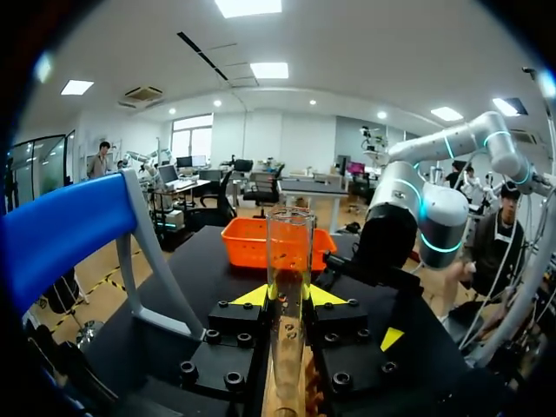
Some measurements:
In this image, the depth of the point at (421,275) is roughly 1625 mm.
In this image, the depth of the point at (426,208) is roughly 273 mm.
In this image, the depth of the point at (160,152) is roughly 2306 mm.
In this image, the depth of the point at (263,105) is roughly 4202 mm.
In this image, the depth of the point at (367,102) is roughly 3155 mm.
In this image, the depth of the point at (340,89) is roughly 3010 mm.
